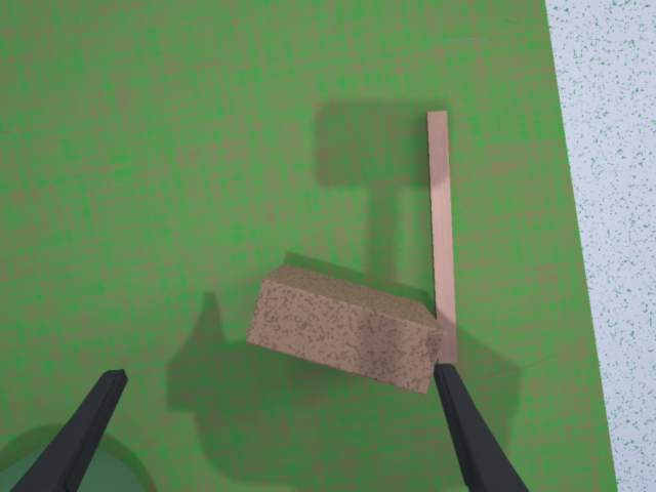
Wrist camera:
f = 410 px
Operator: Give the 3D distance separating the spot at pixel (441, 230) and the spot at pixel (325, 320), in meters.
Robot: 0.078
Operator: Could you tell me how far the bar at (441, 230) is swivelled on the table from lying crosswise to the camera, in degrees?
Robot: 86
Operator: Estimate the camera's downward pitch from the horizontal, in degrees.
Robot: 85
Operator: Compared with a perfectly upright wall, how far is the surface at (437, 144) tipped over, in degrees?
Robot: 90
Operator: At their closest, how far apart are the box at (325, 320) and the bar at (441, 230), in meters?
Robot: 0.006
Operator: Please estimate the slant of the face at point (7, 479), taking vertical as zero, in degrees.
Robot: 4
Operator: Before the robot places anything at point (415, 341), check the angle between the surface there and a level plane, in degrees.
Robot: 0
